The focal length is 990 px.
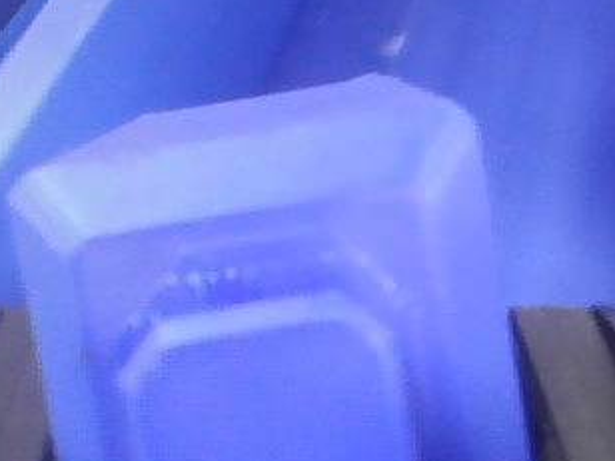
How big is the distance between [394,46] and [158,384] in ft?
1.477

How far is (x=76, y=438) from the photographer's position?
0.086 m

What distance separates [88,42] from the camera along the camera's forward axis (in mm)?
292

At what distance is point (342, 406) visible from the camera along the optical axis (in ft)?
0.284

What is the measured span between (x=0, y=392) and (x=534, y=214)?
15.20 inches

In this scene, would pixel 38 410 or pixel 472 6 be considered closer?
pixel 38 410

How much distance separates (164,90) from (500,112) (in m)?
0.199

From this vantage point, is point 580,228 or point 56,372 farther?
point 580,228

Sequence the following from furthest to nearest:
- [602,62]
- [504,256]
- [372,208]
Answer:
[602,62]
[504,256]
[372,208]

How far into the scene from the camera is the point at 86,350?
8.4 centimetres

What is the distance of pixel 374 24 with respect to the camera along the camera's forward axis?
52.9cm

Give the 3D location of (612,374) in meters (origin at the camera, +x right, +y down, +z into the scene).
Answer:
(0.029, 0.014, 0.100)

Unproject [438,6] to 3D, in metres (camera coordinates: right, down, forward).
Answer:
(0.072, -0.122, 0.537)

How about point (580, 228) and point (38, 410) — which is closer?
point (38, 410)

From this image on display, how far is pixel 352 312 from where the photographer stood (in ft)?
0.277

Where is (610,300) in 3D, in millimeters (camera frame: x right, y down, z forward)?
(128, 29, 433)

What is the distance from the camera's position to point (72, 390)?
0.085 metres

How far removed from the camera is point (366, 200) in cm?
8.2

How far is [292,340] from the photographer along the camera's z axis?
0.276ft

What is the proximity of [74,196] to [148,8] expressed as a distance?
253mm

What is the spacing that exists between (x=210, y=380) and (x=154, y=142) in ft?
0.075

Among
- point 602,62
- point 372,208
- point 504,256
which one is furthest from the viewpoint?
point 602,62
